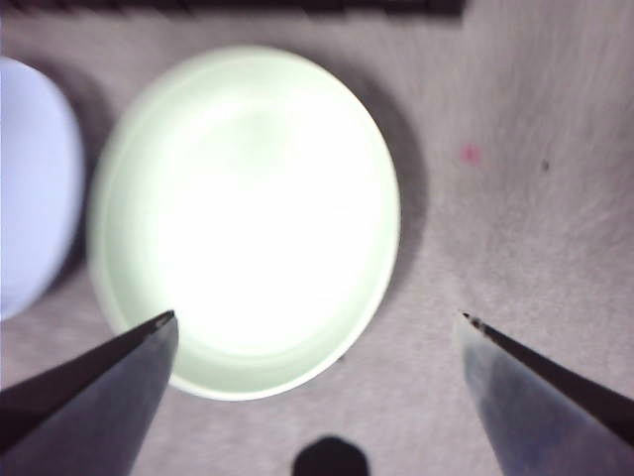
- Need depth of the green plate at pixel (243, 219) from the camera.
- 28.4 cm
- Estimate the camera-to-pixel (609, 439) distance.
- 7.6 cm
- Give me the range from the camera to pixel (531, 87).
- 23.0 cm
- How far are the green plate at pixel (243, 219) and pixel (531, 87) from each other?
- 17.9 cm
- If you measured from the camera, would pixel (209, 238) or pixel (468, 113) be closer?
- pixel (468, 113)
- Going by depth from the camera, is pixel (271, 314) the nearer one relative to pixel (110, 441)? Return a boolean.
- false
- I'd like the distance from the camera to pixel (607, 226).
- 21.4 cm
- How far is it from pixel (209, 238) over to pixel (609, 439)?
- 25.1 cm
